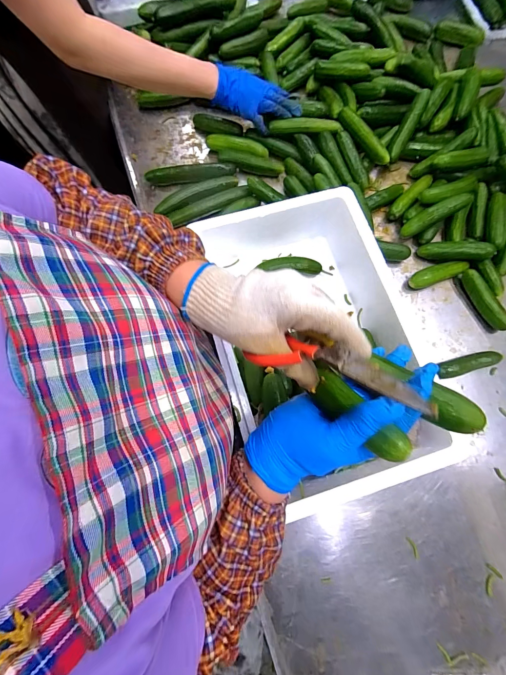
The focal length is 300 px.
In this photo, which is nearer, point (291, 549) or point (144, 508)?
point (144, 508)

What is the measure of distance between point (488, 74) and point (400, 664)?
1.012 m

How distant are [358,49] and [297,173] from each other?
30.5 cm

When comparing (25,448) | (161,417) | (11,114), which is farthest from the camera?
(11,114)

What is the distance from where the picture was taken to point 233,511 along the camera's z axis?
0.272 metres

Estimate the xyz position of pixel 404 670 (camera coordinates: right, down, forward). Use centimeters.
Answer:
(20.5, 45.2, 41.5)

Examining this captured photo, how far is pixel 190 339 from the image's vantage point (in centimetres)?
28.0

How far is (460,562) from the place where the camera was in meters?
0.447

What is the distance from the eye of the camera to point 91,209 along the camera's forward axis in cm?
29.6

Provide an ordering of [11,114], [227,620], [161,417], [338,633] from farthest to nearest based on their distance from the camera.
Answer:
[11,114], [338,633], [227,620], [161,417]

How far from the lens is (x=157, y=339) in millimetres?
241

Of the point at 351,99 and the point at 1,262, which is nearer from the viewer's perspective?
the point at 1,262

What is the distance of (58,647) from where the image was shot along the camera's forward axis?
13.0cm

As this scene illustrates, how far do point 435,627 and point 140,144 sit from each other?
0.973 meters

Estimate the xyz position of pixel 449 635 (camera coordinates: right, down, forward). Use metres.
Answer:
(0.273, 0.414, 0.425)

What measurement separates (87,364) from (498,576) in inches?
24.51

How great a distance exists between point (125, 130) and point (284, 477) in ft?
2.437

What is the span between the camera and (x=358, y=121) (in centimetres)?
55.2

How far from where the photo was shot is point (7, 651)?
122 mm

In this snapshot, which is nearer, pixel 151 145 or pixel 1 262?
pixel 1 262

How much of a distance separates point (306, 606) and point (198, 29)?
42.37 inches

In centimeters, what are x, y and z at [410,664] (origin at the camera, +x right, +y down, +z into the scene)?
(21.4, 44.5, 41.6)

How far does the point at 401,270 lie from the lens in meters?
0.562
